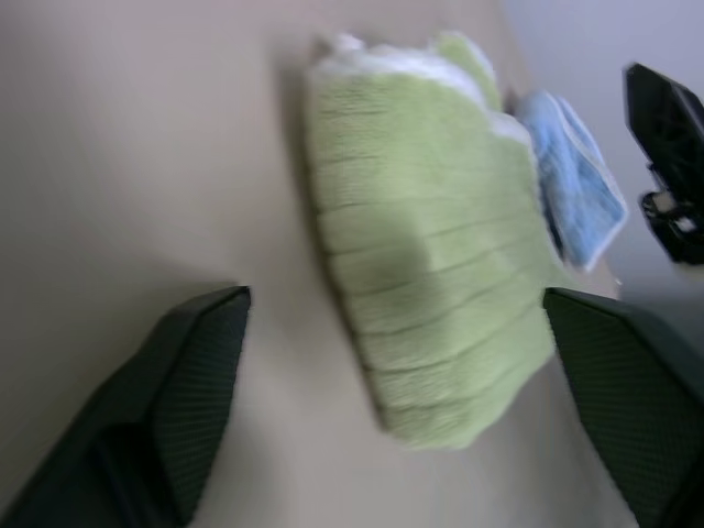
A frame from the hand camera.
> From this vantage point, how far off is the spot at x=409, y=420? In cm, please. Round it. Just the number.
12
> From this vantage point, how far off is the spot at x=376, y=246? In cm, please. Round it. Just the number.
12
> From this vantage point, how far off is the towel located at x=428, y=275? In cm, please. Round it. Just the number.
12
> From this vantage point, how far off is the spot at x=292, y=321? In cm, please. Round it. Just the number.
11
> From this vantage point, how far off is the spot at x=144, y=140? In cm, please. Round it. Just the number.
9
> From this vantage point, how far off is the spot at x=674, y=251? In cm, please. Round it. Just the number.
22
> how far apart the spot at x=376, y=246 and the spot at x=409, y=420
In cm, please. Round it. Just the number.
5
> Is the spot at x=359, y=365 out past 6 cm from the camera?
Yes.
